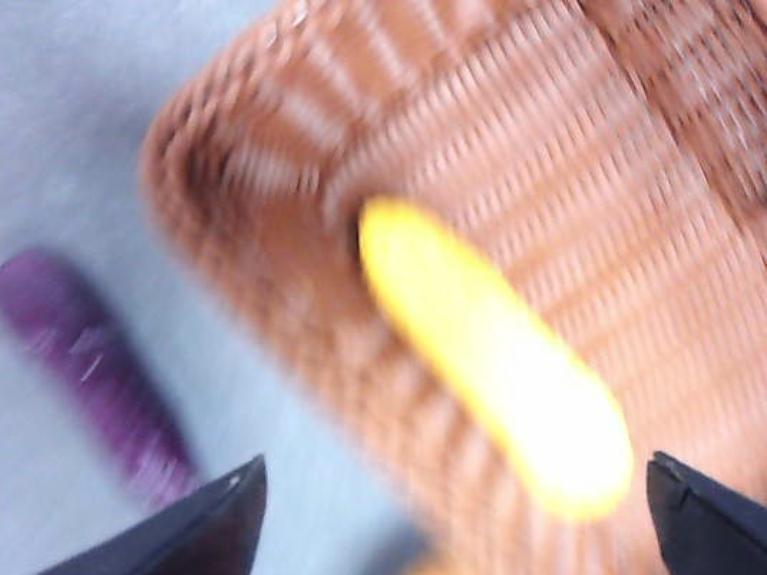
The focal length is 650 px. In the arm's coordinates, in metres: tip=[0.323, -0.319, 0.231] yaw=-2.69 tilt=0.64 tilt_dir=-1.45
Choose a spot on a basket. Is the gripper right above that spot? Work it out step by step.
Basket: pixel (691, 142)
Where the gripper would land: (362, 496)
Offset right in the image ≈ 0.127 m
Offset up in the image ≈ 0.148 m
Image right, in the arm's axes = (cos(yaw), sin(yaw)) = (cos(-2.69), sin(-2.69)) = (-0.900, -0.436)
Image up, in the arm's axes = (-sin(yaw), cos(yaw)) = (0.436, -0.900)
Move = offset right * image right + offset up * image up = 0.127 * (-0.900, -0.436) + 0.148 * (0.436, -0.900) = (-0.050, -0.189) m
Target = tip + move = (0.323, -0.319) + (-0.050, -0.189) = (0.273, -0.508) m
Distance to move = sqrt((-0.050)^2 + (-0.189)^2) = 0.196 m
Lined up (within 0.02 m)? 0.196 >= 0.02, so no
